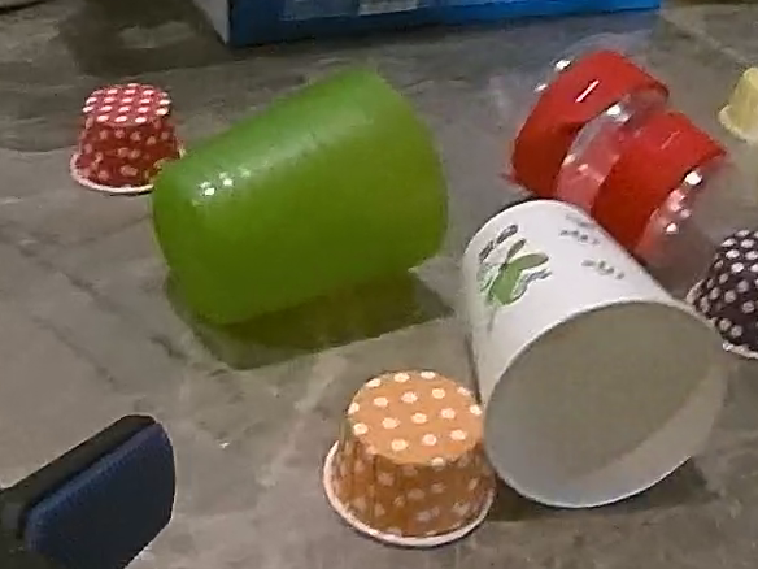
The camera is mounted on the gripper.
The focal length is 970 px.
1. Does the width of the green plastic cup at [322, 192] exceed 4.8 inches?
No
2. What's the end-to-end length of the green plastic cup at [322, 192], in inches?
About 3.7 inches
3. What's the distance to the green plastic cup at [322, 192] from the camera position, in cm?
About 29.7 centimeters
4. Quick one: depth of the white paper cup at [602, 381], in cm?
About 25.2 centimeters
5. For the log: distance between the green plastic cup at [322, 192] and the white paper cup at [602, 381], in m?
About 0.106 meters
